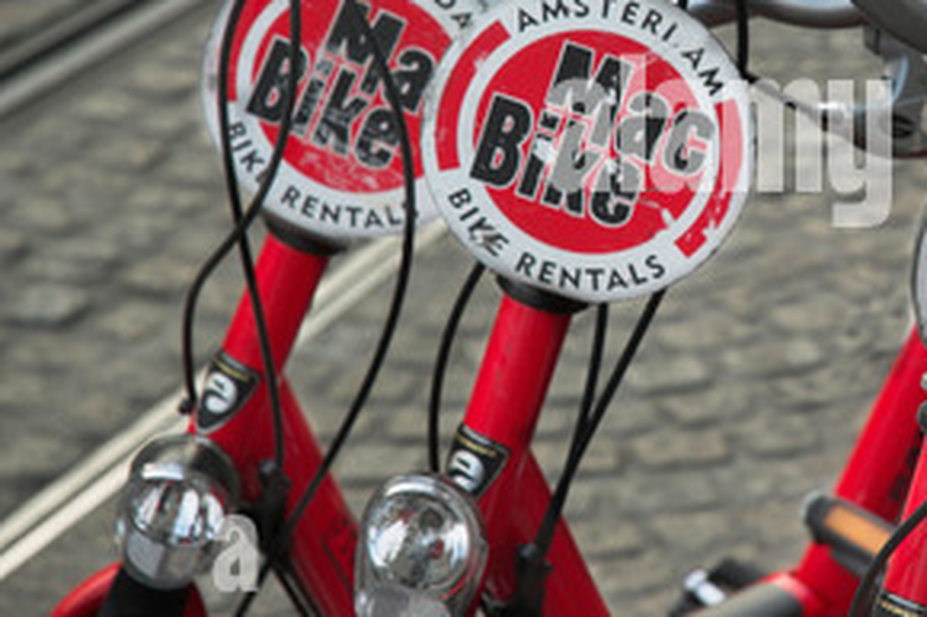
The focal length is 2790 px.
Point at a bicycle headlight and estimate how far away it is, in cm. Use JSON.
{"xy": [174, 509], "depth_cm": 148.7}
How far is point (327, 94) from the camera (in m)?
1.497
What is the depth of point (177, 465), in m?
1.499
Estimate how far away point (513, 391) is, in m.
1.474
